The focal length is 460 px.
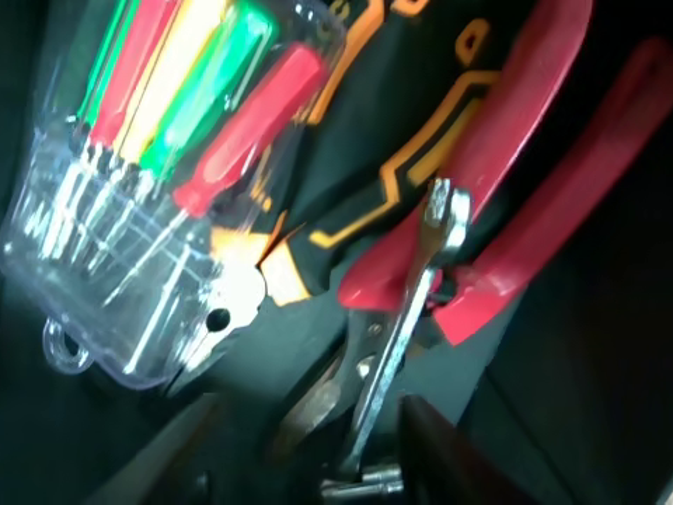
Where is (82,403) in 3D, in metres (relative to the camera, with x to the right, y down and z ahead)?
(-0.097, 0.057, 0.167)

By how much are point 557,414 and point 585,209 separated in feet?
0.175

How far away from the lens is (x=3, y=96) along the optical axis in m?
0.130

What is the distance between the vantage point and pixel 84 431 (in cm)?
16.2

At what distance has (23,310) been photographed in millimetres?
161

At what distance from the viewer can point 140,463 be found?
63 millimetres

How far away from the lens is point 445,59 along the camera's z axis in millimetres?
134

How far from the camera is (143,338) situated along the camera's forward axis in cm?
12.8

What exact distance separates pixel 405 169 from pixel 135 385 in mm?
100

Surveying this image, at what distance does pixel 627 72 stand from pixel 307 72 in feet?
0.258

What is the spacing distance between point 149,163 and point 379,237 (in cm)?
6.7

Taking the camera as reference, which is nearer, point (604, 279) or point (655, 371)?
point (655, 371)

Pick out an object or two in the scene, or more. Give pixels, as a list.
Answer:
- silver wrench [407,337]
- clear screwdriver case [147,183]

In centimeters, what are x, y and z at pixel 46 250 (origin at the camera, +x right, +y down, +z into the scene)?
(-8.9, -0.1, 13.4)

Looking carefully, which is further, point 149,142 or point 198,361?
point 198,361

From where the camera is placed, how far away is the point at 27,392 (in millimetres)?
165

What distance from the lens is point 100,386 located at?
16.7cm
